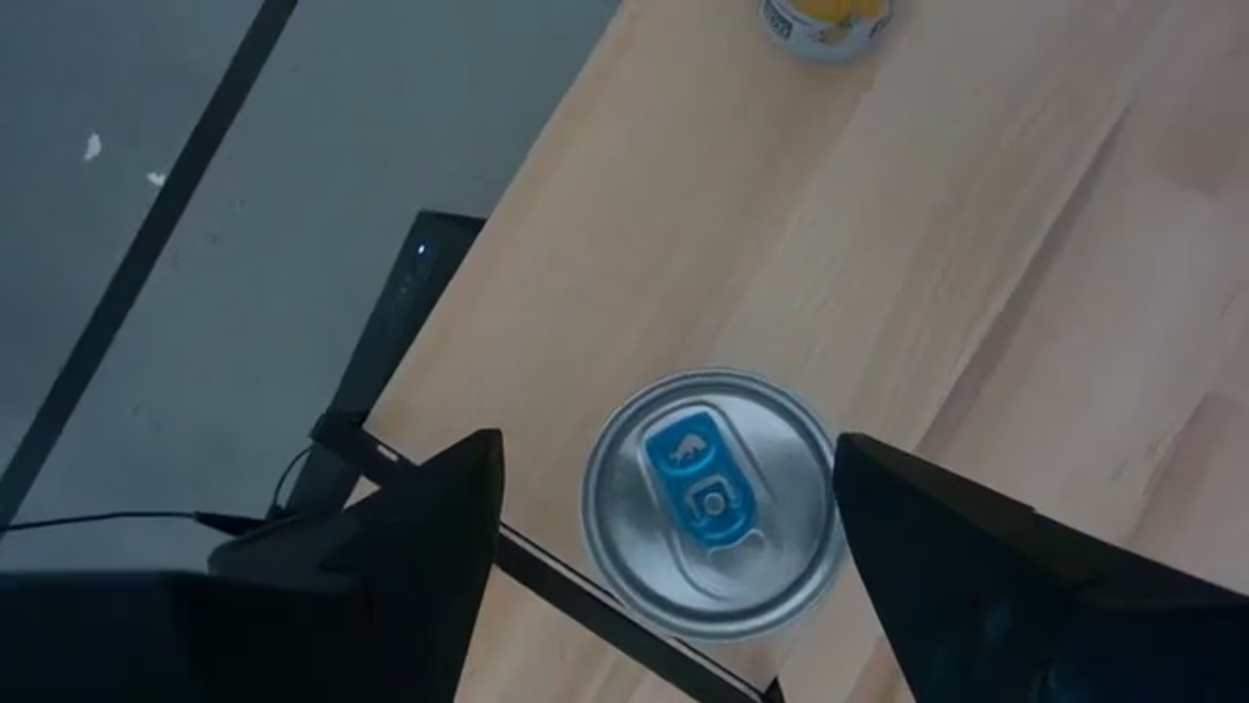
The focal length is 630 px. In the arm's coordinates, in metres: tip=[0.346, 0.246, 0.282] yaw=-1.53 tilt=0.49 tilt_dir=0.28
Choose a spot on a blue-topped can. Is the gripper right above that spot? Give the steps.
Blue-topped can: pixel (709, 508)
Going straight down, the gripper lands at: (689, 465)
Gap right in the picture ≈ 0.004 m
Gap up in the picture ≈ -0.008 m
Picture right, in the arm's axes = (cos(yaw), sin(yaw)) = (cos(-1.53), sin(-1.53)) = (0.041, -0.999)
Picture up, in the arm's axes = (-sin(yaw), cos(yaw)) = (0.999, 0.041)
Move = gap right × picture right + gap up × picture up = 0.004 × (0.041, -0.999) + (-0.008) × (0.999, 0.041) = (-0.008, -0.004) m
Target = tip + move = (0.346, 0.246) + (-0.008, -0.004) = (0.338, 0.242) m
Distance to move = √((-0.008)² + (-0.004)²) = 0.009 m
Lined up (within 0.02 m)? 0.009 < 0.02, so yes
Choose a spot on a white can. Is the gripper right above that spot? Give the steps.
White can: pixel (826, 30)
Going straight down, the gripper lands at: (689, 465)
Gap right in the picture ≈ 0.049 m
Gap up in the picture ≈ 0.156 m
Picture right, in the arm's axes = (cos(yaw), sin(yaw)) = (cos(-1.53), sin(-1.53)) = (0.041, -0.999)
Picture up, in the arm's axes = (-sin(yaw), cos(yaw)) = (0.999, 0.041)
Move = gap right × picture right + gap up × picture up = 0.049 × (0.041, -0.999) + 0.156 × (0.999, 0.041) = (0.158, -0.043) m
Target = tip + move = (0.346, 0.246) + (0.158, -0.043) = (0.504, 0.203) m
Distance to move = √(0.158² + (-0.043)²) = 0.164 m
Lined up (within 0.02 m)? 0.164 ≥ 0.02, so no
